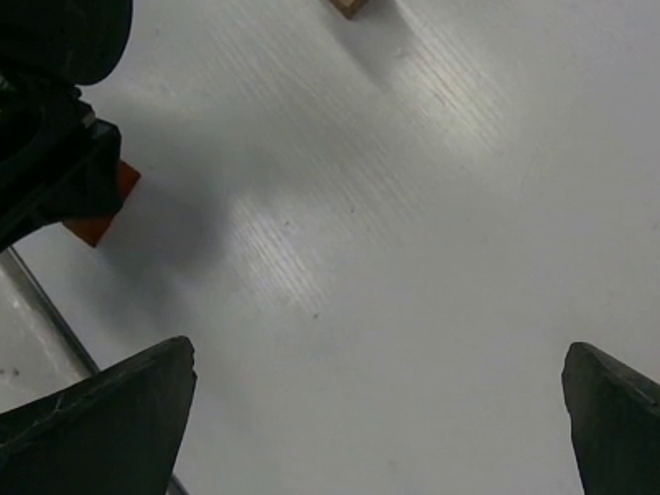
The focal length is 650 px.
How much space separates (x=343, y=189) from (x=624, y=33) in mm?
187

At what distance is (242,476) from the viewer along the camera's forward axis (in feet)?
1.33

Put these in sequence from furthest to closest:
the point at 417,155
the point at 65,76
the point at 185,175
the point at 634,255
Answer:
the point at 185,175
the point at 417,155
the point at 634,255
the point at 65,76

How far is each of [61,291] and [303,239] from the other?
17.0cm

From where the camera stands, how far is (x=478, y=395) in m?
0.37

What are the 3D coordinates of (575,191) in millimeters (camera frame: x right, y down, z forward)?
(141, -32, 362)

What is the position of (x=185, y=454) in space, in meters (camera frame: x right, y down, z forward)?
(-0.091, 0.132, 0.417)

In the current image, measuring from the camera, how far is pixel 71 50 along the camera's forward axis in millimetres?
242

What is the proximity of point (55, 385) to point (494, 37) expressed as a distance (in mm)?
356

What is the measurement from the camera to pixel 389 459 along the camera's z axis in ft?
1.25

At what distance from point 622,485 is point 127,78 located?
414 millimetres

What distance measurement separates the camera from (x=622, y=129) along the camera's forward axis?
35.7 centimetres

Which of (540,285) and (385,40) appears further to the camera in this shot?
(385,40)

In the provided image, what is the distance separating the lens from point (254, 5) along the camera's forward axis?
16.61 inches

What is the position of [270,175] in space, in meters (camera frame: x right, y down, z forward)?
(-0.036, -0.045, 0.412)

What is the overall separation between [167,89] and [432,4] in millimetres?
177

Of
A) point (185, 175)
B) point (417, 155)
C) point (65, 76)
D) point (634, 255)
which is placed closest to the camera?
point (65, 76)

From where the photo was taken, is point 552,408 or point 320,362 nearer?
point 552,408

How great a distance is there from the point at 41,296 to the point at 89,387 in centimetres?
37.0

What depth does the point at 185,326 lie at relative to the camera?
0.42m

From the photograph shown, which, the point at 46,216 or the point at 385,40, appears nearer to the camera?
the point at 46,216

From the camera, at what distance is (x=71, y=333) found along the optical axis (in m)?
0.44

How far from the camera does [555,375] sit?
0.36 m
